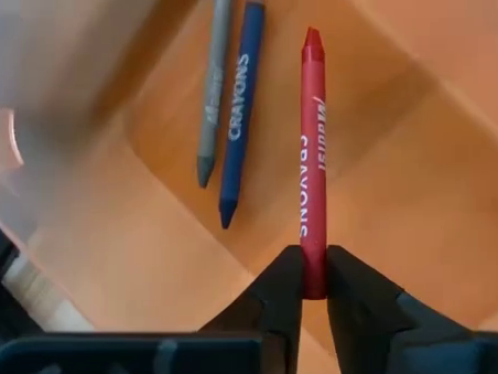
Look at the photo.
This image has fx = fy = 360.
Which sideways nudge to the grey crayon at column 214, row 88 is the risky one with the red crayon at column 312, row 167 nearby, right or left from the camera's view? Right
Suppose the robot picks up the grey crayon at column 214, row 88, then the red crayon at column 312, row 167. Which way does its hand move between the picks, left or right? Right
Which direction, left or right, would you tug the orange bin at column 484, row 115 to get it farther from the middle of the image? Right
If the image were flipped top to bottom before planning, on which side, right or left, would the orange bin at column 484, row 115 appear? Right
